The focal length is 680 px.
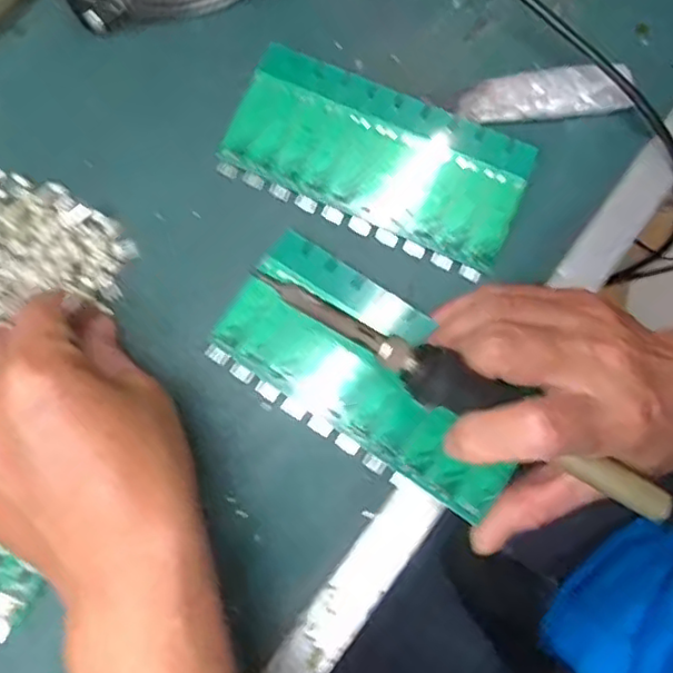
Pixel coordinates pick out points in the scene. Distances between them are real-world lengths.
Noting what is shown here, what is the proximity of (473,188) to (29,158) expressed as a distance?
0.707 ft

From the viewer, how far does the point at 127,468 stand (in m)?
0.240

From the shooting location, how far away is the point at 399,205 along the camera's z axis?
1.032ft

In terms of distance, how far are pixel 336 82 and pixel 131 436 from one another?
186 millimetres

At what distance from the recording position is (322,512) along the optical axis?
308 mm

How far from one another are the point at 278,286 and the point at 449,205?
0.107 meters

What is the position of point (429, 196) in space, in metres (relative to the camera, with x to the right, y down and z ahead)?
(0.044, -0.066, 0.313)

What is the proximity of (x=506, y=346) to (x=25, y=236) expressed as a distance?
0.728 ft

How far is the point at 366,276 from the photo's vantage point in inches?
12.10

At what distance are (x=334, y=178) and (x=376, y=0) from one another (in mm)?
105

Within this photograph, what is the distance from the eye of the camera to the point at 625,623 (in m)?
0.366

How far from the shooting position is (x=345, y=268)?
30.7cm

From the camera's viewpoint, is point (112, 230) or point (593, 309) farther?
point (112, 230)

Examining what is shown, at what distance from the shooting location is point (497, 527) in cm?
28.9

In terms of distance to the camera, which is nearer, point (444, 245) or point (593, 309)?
point (593, 309)

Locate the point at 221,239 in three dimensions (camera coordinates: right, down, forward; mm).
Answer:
(-55, -47, 323)

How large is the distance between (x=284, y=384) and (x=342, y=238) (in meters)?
0.073

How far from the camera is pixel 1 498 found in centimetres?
23.9

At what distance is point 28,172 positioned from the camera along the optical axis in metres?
0.321

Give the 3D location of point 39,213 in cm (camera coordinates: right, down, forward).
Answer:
(-14.0, -5.9, 31.4)
